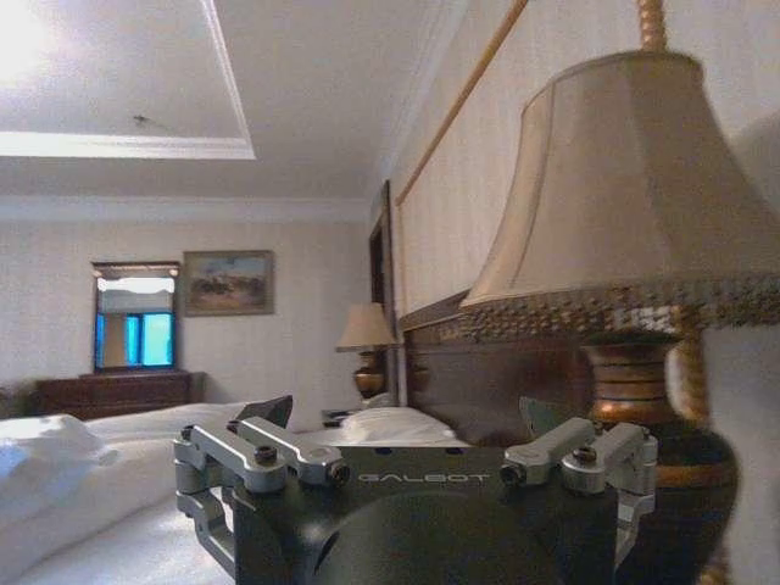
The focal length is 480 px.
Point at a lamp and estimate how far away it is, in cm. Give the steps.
Position in the image: (367, 334)
Opposite edges: (350, 307), (383, 384)
Size in pixels = √((383 - 350)² + (384 - 307)²) = 84 px
True size ≈ 56.5 cm
Distance = focal length × true size / size in pixels = 480 × 56.5 / 84 = 322.9 cm
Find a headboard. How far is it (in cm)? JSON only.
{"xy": [469, 383], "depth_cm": 173.8}
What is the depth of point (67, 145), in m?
3.364
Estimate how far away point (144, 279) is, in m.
4.234
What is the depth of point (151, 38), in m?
2.397
